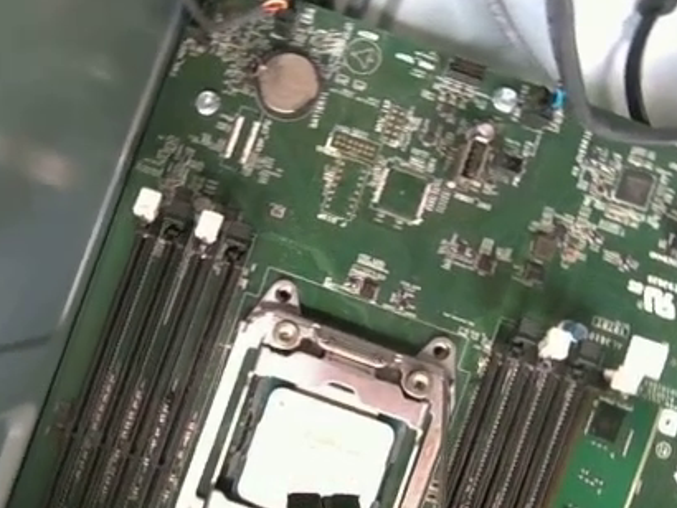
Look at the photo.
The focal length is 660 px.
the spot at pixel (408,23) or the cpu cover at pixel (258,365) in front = cpu cover at pixel (258,365)
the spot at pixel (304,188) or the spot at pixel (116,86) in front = spot at pixel (116,86)
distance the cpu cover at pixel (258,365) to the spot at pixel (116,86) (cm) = 9.6
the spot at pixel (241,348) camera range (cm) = 21.5
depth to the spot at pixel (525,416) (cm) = 22.0
